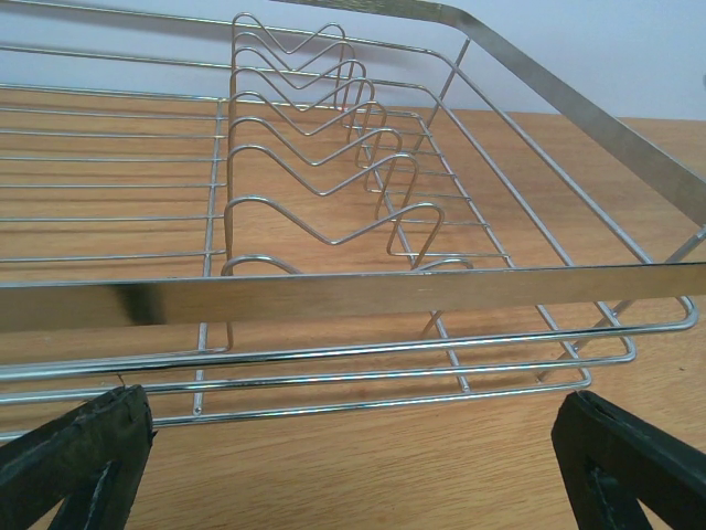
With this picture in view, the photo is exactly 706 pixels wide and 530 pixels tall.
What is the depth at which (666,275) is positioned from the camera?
0.489 ft

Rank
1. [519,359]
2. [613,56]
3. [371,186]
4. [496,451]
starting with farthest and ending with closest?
1. [613,56]
2. [371,186]
3. [519,359]
4. [496,451]

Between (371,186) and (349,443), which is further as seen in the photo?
(371,186)

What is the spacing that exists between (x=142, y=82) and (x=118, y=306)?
0.354 meters

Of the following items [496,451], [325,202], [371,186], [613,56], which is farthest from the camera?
[613,56]

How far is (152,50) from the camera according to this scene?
0.375 metres

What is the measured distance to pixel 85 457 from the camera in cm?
7.3

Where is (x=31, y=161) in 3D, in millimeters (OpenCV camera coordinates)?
(-223, -70, 300)

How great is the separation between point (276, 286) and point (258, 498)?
97 mm

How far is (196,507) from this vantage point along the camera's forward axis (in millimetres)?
160

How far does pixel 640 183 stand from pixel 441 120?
204 millimetres

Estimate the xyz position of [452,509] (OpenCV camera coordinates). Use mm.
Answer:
(42, 99, 172)

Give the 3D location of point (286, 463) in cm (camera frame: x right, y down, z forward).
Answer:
(-2.6, 8.2, 17.6)

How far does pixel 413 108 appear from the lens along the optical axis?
18.51 inches

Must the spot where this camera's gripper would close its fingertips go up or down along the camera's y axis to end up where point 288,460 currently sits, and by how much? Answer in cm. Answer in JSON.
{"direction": "down", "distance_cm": 4.8}

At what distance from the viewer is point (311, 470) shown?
0.575 ft

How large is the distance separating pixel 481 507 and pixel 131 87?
42.4 centimetres

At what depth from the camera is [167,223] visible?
0.274 metres

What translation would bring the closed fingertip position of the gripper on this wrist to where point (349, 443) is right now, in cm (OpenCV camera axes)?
(-0.1, 4.5, 9.1)

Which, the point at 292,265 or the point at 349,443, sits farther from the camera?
the point at 292,265

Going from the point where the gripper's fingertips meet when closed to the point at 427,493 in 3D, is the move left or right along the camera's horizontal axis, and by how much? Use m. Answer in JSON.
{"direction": "right", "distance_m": 0.031}

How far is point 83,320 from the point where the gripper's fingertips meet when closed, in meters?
0.076

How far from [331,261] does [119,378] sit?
0.132 meters

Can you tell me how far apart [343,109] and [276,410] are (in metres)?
0.332

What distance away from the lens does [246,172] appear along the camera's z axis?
0.330 metres

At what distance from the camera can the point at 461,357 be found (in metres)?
0.229

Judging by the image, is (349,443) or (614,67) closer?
(349,443)
